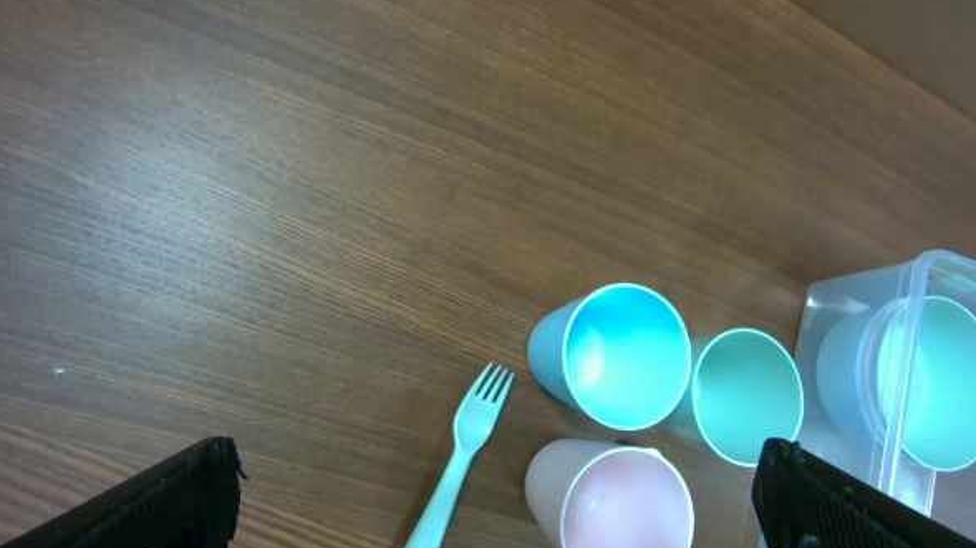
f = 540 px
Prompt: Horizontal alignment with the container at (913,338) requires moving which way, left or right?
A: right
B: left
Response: A

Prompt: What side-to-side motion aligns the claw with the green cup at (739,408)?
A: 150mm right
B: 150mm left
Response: A

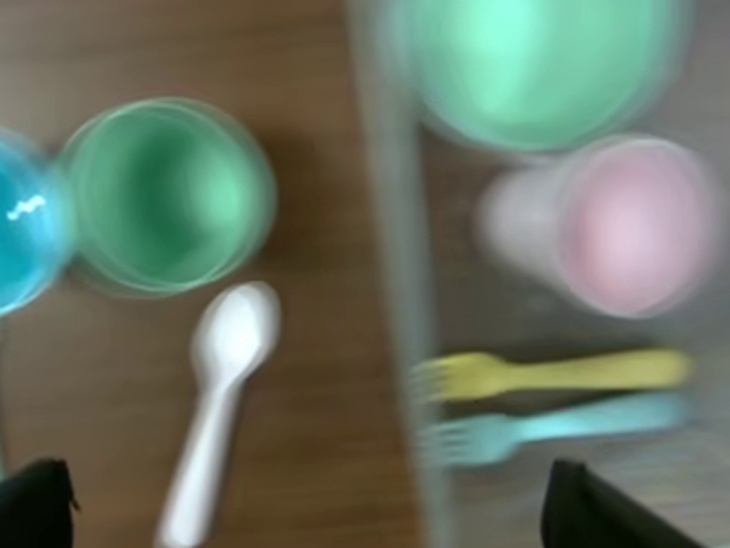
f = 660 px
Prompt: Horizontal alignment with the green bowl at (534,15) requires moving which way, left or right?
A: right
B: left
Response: A

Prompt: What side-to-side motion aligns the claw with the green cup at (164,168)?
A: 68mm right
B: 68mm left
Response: B

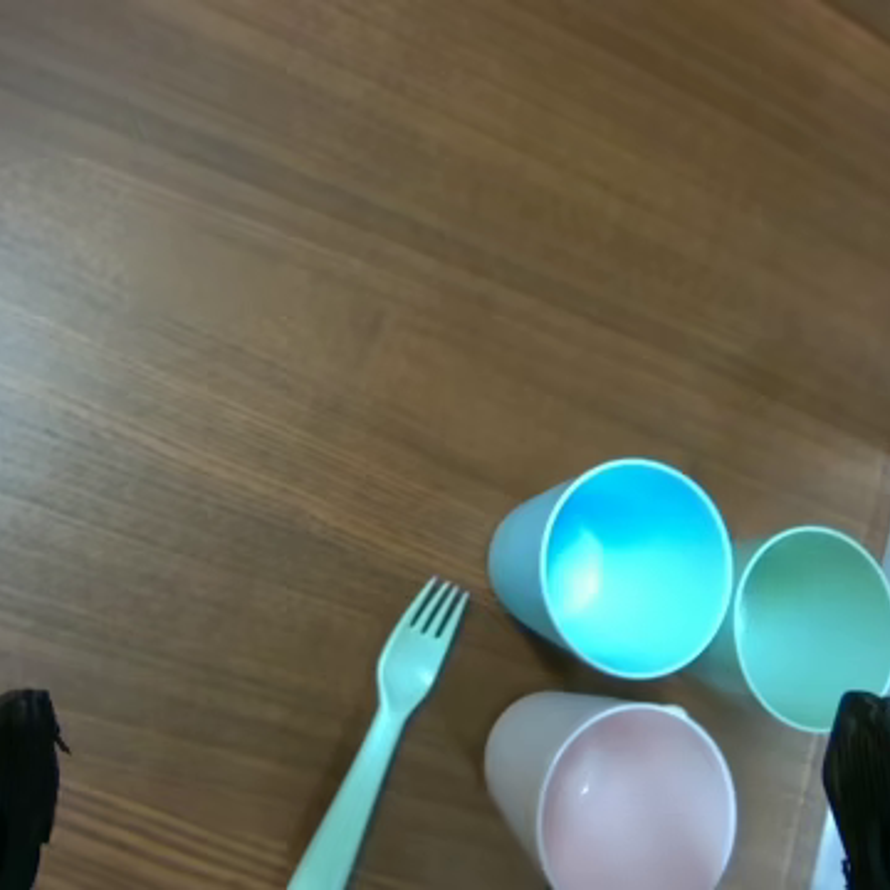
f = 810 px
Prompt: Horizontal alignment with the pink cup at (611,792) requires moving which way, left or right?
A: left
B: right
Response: B

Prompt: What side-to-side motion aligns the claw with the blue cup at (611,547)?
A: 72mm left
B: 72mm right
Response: B

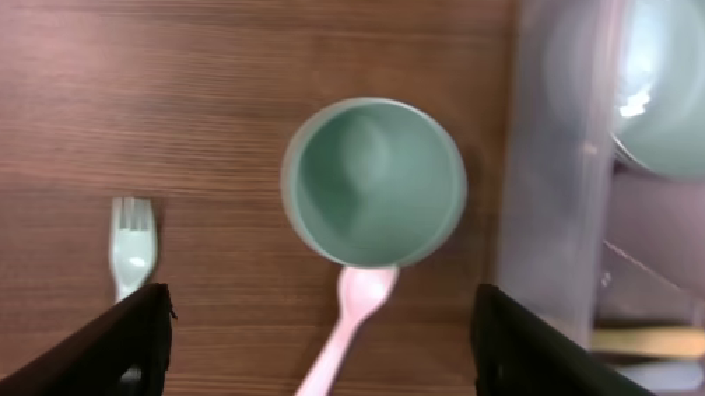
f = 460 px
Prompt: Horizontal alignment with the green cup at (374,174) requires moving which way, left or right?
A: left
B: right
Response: B

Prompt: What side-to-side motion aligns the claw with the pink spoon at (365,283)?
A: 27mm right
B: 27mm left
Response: A

